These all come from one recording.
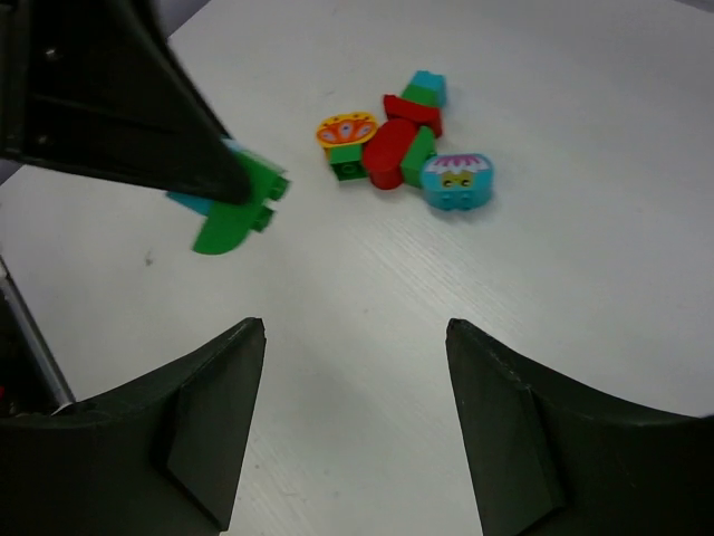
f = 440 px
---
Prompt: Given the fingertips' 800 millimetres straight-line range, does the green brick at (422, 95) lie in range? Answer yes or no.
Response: yes

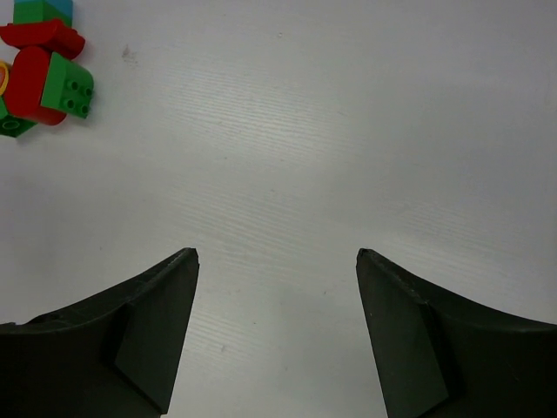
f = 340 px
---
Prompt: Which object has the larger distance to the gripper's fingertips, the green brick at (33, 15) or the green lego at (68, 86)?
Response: green brick

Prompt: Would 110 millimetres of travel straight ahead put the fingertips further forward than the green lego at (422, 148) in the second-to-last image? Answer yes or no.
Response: no

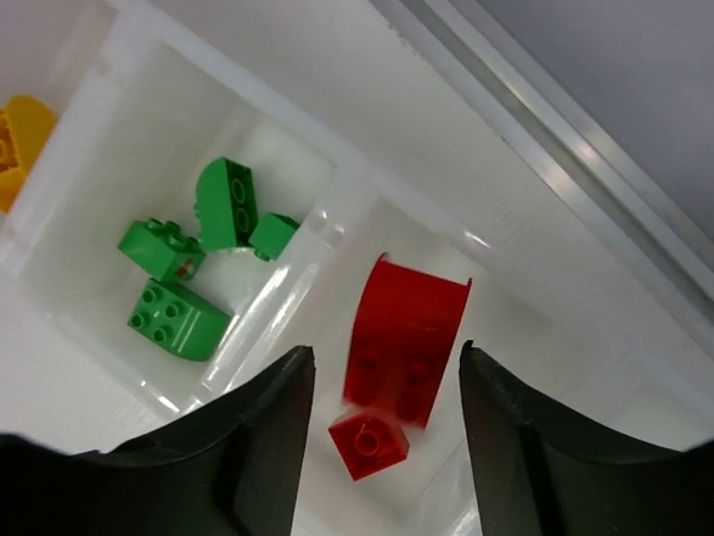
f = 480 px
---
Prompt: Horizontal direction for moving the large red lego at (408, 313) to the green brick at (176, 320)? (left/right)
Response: left

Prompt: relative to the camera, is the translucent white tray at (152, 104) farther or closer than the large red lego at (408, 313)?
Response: farther

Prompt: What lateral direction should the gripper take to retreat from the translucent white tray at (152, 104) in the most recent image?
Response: right

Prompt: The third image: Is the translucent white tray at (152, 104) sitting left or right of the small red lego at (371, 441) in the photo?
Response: left

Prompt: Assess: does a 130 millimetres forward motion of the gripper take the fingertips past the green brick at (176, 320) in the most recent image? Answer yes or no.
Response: yes

